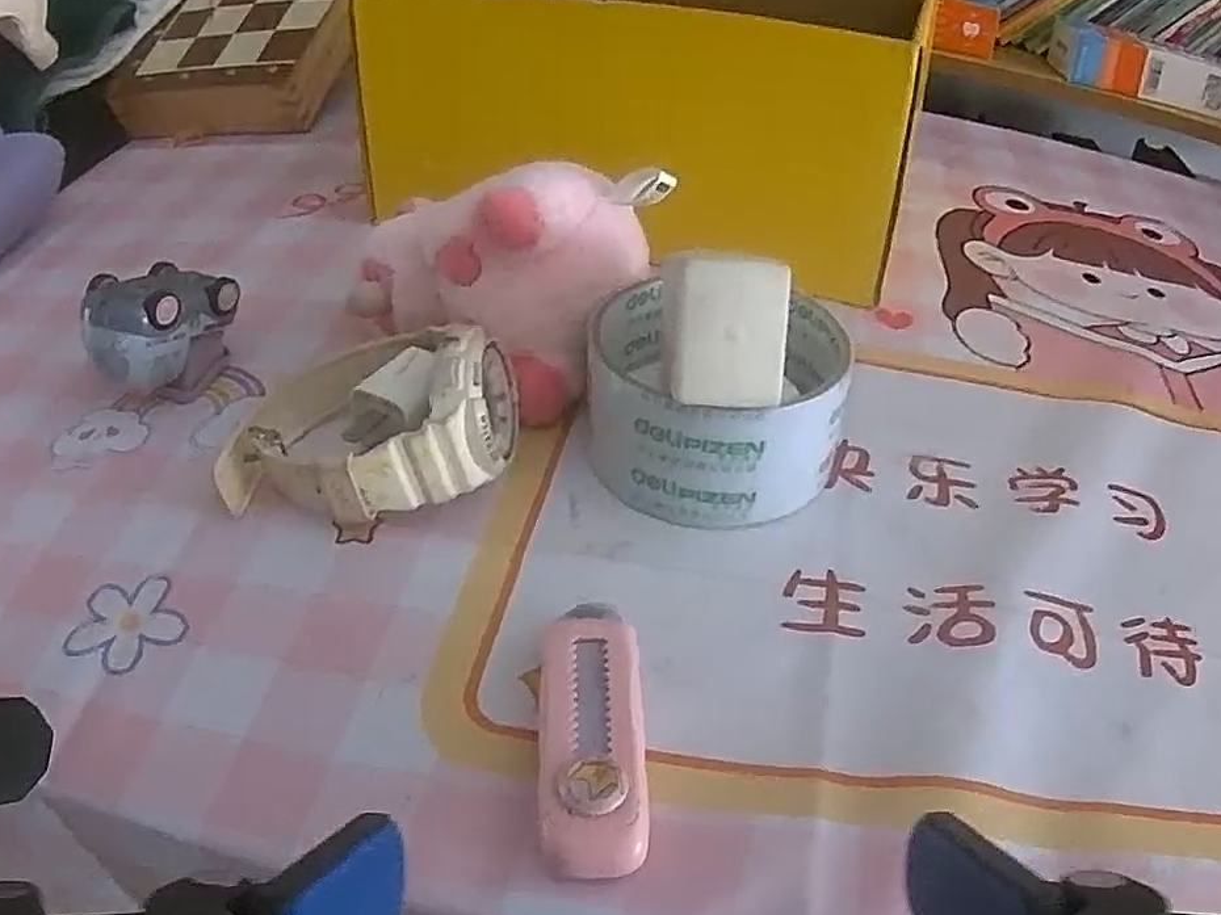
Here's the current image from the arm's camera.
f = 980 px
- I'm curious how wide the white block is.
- 34 mm
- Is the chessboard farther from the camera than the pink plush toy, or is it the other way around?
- the chessboard
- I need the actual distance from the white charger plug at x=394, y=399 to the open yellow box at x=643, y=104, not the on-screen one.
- 165 mm
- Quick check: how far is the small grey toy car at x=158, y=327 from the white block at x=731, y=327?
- 201 mm
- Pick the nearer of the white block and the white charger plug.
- the white block
